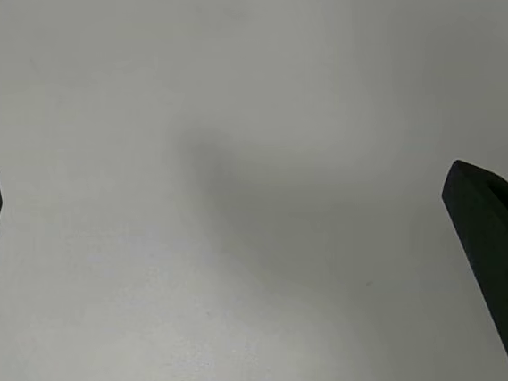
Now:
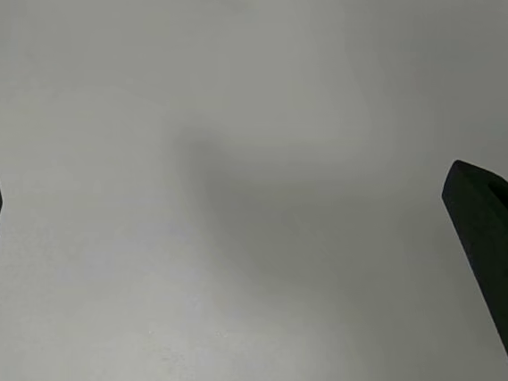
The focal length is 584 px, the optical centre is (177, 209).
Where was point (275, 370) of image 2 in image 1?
[277, 376]
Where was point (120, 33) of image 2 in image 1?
[123, 43]
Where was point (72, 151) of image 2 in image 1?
[76, 159]
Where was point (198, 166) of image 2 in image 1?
[200, 174]
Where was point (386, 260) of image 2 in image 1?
[386, 266]
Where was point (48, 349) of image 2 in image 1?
[52, 355]
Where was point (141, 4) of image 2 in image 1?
[143, 14]
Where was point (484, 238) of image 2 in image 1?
on the gripper
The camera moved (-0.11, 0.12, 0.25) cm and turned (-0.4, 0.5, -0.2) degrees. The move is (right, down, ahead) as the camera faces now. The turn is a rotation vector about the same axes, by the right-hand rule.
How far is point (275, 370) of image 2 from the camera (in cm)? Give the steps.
Same point in image 1: (277, 376)
Lens distortion: small
With the camera's turn undone = (277, 376) rotated by (0.4, -0.5, 0.2) degrees = (271, 372)
Shift in x = 271 - 275 = -4 px, too small to triangulate
Depth by eye ≈ 22.9 cm
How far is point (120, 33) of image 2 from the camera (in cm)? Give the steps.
Same point in image 1: (123, 43)
Lens distortion: small
With the camera's turn undone = (123, 43) rotated by (0.4, -0.5, 0.2) degrees = (118, 38)
Shift in y = 38 - 33 = 5 px, too small to triangulate
Depth by eye ≈ 25.0 cm
